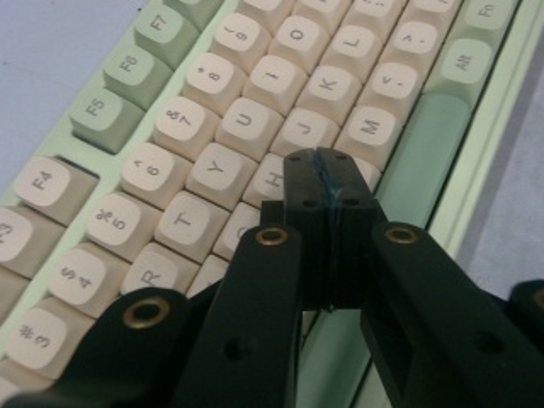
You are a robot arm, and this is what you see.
Report the depth value at point [507, 291]. No need to be exact.
Answer:
12 centimeters
Estimate the true distance between the keys at pixel [191, 128] and point [507, 291]. No need to be exact.
Answer:
12 centimeters
How far does the camera sit from point [101, 67]? No need to be exact.
Answer:
14 centimeters
